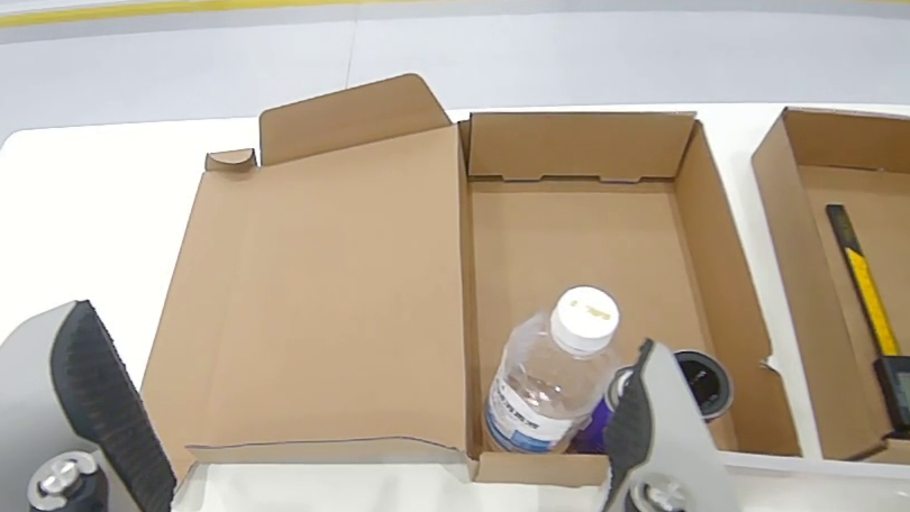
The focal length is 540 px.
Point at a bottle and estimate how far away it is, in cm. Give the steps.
Location: (556, 367)
Edge pixels: (508, 342), (599, 399)
Apparent size = sqrt((599 - 508)^2 + (399 - 342)^2) = 107 px
Physical size: about 5.9 cm
Depth = focal length * physical size / apparent size = 540 * 5.9 / 107 = 29.8 cm
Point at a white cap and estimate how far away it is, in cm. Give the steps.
Location: (587, 313)
Edge pixels: (568, 352), (599, 290)
Apparent size = sqrt((599 - 568)^2 + (352 - 290)^2) = 69 px
Physical size: about 3.4 cm
Depth = focal length * physical size / apparent size = 540 * 3.4 / 69 = 26.6 cm
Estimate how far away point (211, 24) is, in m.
2.09
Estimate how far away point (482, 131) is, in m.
0.50
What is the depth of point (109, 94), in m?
1.92
